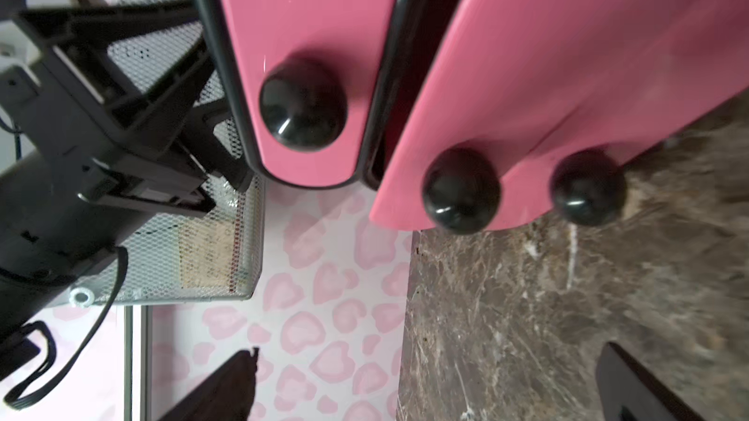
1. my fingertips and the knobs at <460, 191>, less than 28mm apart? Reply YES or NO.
NO
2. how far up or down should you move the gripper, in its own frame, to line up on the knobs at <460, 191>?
38mm up
